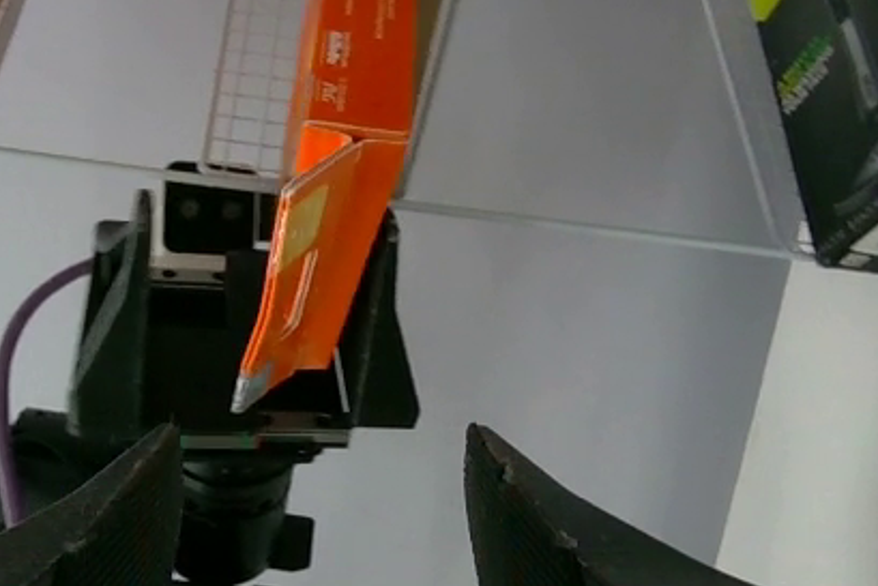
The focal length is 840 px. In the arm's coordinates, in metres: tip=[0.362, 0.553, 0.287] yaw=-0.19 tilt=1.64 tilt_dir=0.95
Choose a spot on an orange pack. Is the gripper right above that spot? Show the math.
Orange pack: pixel (357, 59)
Spot straight below the gripper: right of the picture
Error right in the picture: about 0.056 m, ignoring height (the point only appears left of the landing spot because of the viewpoint)
Error up in the picture: about 0.086 m
Picture right, in the arm's axes = (cos(yaw), sin(yaw)) = (cos(-0.19), sin(-0.19)) = (0.982, -0.189)
Picture up, in the arm's axes = (-sin(yaw), cos(yaw)) = (0.189, 0.982)
Move = error right * picture right + error up * picture up = 0.056 * (0.982, -0.189) + 0.086 * (0.189, 0.982) = (0.071, 0.074) m
Target = tip + move = (0.362, 0.553) + (0.071, 0.074) = (0.433, 0.627) m
Length of the move = sqrt(0.071^2 + 0.074^2) = 0.103 m
Lined up (within 0.02 m)? 0.103 >= 0.02, so no
